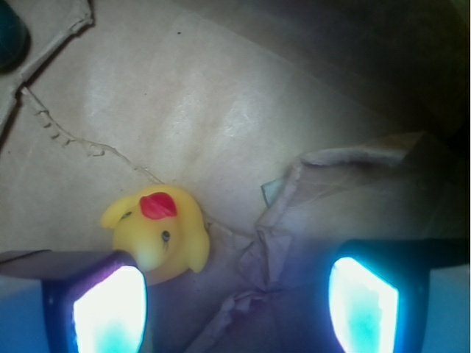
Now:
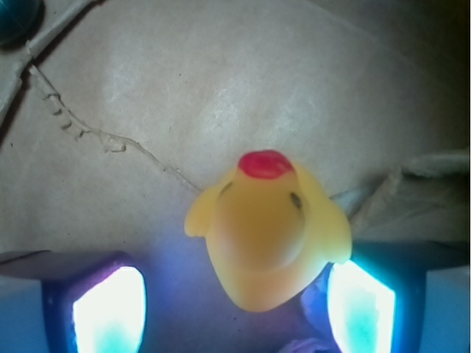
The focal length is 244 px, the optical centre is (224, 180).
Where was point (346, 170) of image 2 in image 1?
[272, 164]
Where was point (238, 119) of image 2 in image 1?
[191, 128]
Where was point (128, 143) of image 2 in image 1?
[106, 149]
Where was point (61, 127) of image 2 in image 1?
[50, 137]
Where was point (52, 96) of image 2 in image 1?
[42, 112]
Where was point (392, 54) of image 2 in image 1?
[307, 75]
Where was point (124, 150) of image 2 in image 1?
[102, 154]
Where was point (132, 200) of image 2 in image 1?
[111, 193]
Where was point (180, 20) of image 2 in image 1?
[144, 51]
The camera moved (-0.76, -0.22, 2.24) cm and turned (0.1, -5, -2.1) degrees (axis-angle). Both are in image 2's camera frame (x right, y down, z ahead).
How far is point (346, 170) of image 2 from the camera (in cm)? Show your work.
Match in image 1: (272, 164)
Lens distortion: small
With the camera's turn undone = (272, 164) rotated by (-0.1, 5, 2.1) degrees = (295, 166)
Parallax in x = 295 - 346 = -51 px
Pixels from centre = 295 - 224 = 71 px
Depth = (focal length * move right - pixels from centre * move ahead) / parallax = (244 * (-0.76) - 71 * 2.24) / (-51) = (-185.44 - 159.04) / (-51) = -344.48 / (-51) = 6.8 cm
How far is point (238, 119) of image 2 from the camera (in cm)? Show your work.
Match in image 1: (191, 128)
Lens distortion: small
With the camera's turn undone = (191, 128) rotated by (-0.1, 5, 2.1) degrees = (214, 128)
Parallax in x = 214 - 238 = -24 px
Pixels from centre = 214 - 224 = -10 px
Depth = (focal length * move right - pixels from centre * move ahead) / parallax = (244 * (-0.76) - (-10) * 2.24) / (-24) = (-185.44 - (-22.4)) / (-24) = -163.04 / (-24) = 6.8 cm
